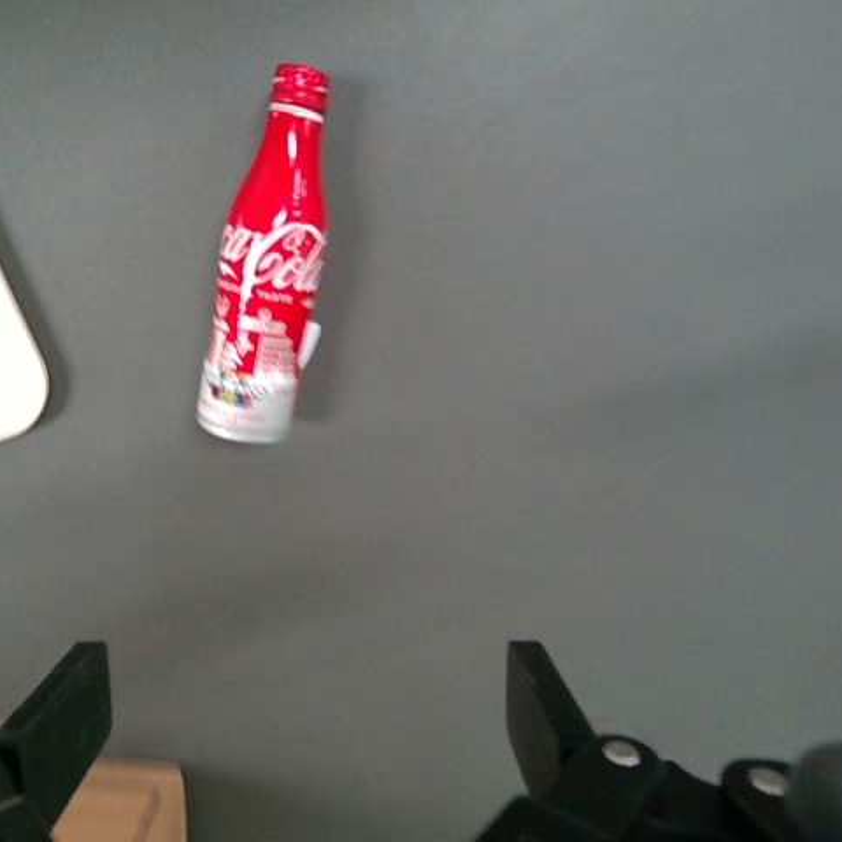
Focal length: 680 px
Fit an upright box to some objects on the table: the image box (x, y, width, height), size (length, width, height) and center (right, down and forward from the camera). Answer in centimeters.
- red coca-cola bottle: [196, 65, 132, 377], [18.3, 5.1, 4.7], [-7.4, -8.1, 34.3] cm

